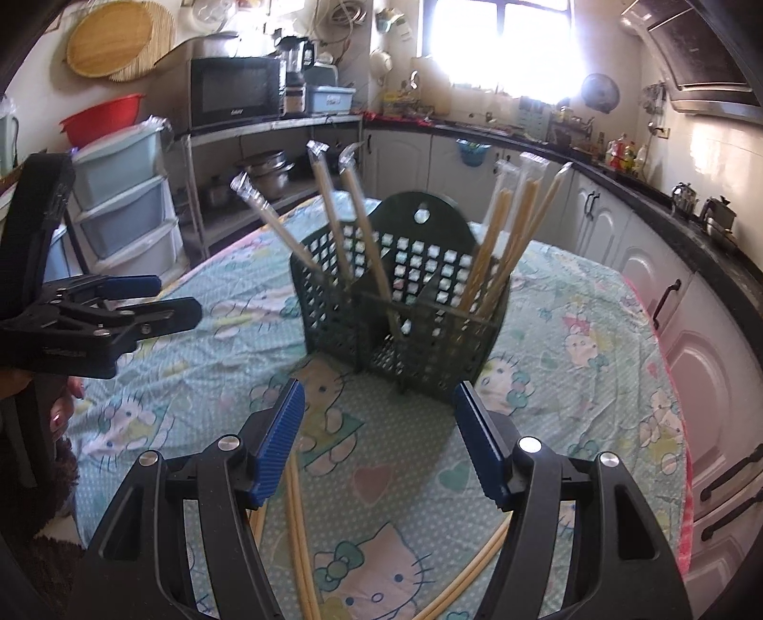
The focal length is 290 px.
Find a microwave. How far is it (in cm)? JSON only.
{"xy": [202, 95], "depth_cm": 60.4}
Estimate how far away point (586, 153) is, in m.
1.253
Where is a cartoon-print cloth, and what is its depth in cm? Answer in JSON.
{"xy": [398, 513], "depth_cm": 18.1}
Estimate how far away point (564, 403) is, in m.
0.254
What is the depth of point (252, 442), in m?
0.077
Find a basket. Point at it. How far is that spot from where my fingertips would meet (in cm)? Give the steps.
Where the fingertips would meet: at (381, 394), depth ≈ 12.9 cm
Basket: at (427, 246), depth ≈ 25.6 cm
Forward = object depth − fingertip depth = 25.6 − 12.9 = 12.7 cm
Right of the fingertips ≈ 4.2 cm
Down from the fingertips ≈ -9.7 cm
Straight-line distance = √(forward² + right² + down²) = √(12.7² + 4.2² + (-9.7)²) = 16.5 cm
